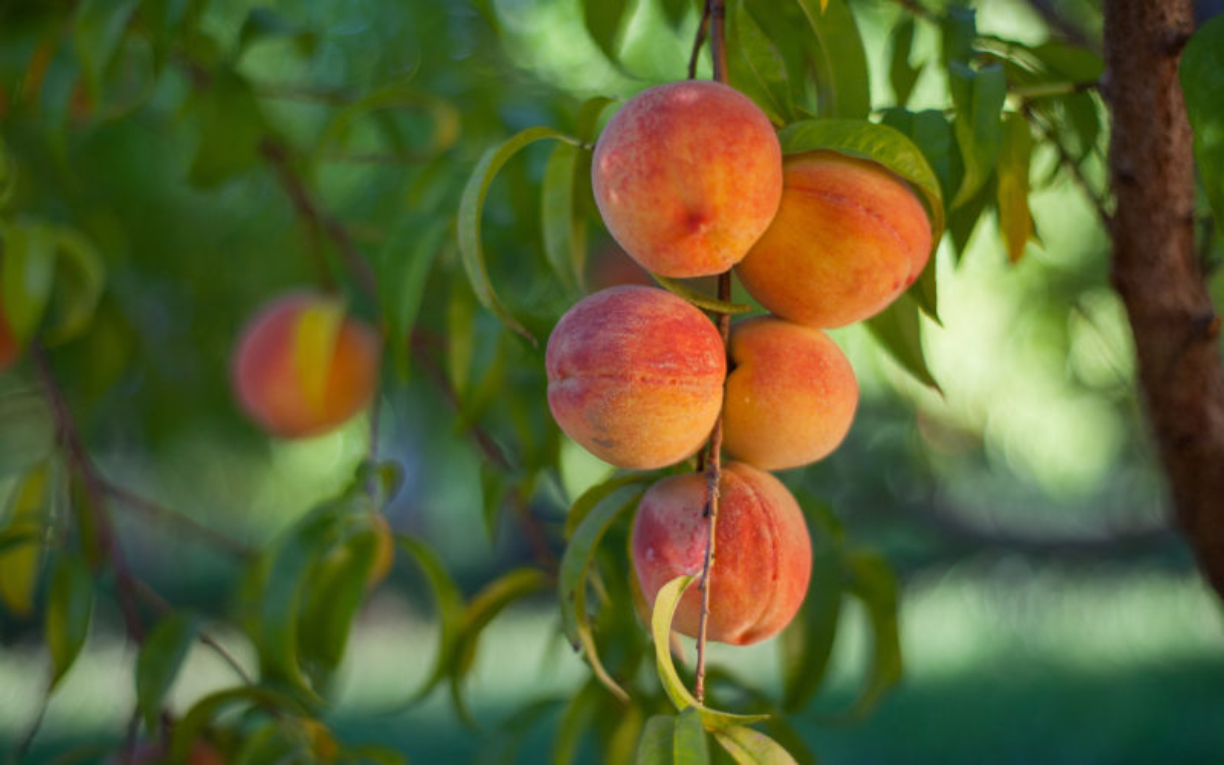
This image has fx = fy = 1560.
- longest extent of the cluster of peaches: 189 millimetres.
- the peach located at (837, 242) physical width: 69 millimetres.
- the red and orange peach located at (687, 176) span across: 68 millimetres.
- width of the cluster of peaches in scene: 119 millimetres.
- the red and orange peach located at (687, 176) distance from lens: 539 millimetres.
